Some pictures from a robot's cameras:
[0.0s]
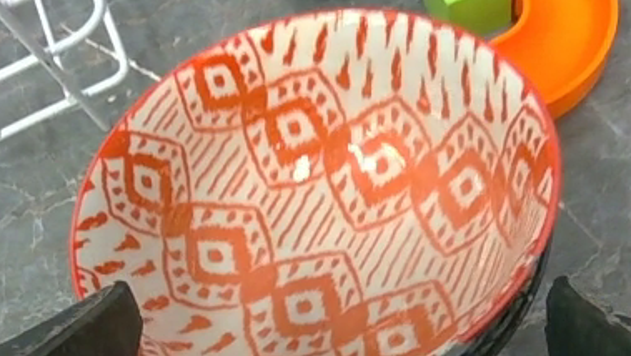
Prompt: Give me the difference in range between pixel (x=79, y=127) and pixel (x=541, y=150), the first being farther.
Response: Approx. 126 mm.

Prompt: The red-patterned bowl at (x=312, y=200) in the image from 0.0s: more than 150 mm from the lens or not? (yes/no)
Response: Yes.

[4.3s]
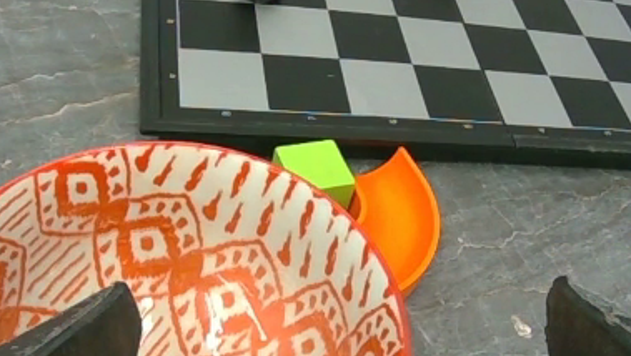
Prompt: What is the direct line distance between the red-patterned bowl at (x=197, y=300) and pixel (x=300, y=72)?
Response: Approx. 134 mm.

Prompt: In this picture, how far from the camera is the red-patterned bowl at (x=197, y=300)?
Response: Approx. 215 mm.

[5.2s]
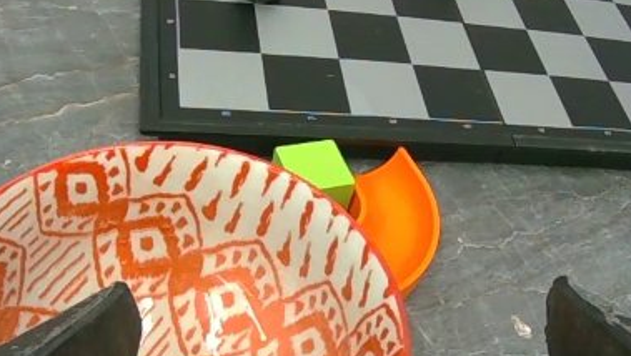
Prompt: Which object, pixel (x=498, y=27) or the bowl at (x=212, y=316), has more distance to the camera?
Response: Pixel (x=498, y=27).

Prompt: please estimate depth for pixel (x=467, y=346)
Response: Approx. 263 mm.

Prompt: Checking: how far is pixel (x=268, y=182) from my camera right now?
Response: Approx. 200 mm.

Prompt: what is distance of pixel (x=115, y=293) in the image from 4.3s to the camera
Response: Approx. 137 mm.

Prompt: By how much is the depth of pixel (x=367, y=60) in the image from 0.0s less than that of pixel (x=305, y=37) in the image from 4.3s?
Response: 126 mm.

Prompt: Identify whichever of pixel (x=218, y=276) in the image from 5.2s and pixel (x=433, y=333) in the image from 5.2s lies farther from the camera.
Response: Pixel (x=433, y=333) in the image from 5.2s.

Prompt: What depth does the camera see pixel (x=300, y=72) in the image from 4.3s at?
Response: Approx. 316 mm.

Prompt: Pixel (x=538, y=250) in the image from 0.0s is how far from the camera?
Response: Approx. 142 mm.

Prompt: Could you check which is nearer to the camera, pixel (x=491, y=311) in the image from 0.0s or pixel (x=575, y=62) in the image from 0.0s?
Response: Pixel (x=491, y=311) in the image from 0.0s.

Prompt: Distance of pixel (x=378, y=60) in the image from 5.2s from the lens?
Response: Approx. 332 mm.

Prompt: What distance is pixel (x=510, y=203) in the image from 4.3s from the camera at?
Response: Approx. 317 mm.

